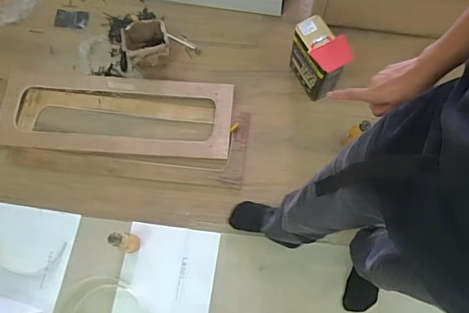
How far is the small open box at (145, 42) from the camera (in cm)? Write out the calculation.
Opposite edges: (121, 42), (169, 42)
Real size ≈ 16.0 cm
Size in pixels = 169 - 121 = 48 px
Focal length ≈ 430 px
Distance from the camera = focal length · real size / size in pixels = 430 · 16.0 / 48 = 143.3 cm
